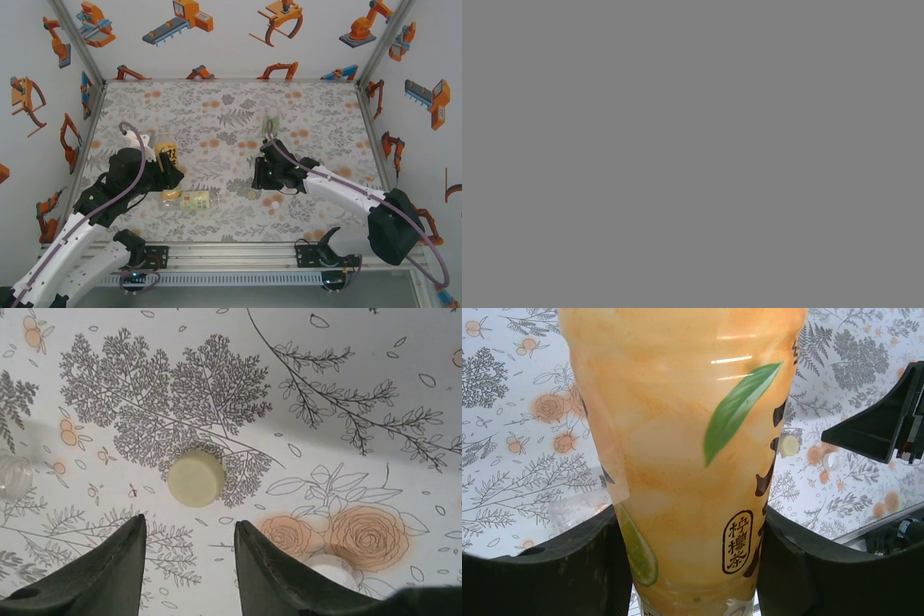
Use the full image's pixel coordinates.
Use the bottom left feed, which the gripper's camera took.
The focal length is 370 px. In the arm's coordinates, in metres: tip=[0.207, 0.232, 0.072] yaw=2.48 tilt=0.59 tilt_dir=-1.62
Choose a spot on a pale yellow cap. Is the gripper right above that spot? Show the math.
Pale yellow cap: pixel (196, 479)
Going straight down, the gripper lands at: (232, 473)
Error right in the picture ~ -0.016 m
Error up in the picture ~ -0.002 m
Picture right, in the arm's axes = (cos(yaw), sin(yaw)) = (cos(2.48), sin(2.48)) = (-0.789, 0.614)
Picture up, in the arm's axes = (-sin(yaw), cos(yaw)) = (-0.614, -0.789)
Move = error right * picture right + error up * picture up = -0.016 * (-0.789, 0.614) + (-0.002) * (-0.614, -0.789) = (0.014, -0.008) m
Target = tip + move = (0.207, 0.232) + (0.014, -0.008) = (0.221, 0.224) m
Length of the move = sqrt(0.014**2 + (-0.008)**2) = 0.016 m
Lined up (within 0.02 m)? 0.016 < 0.02, so yes
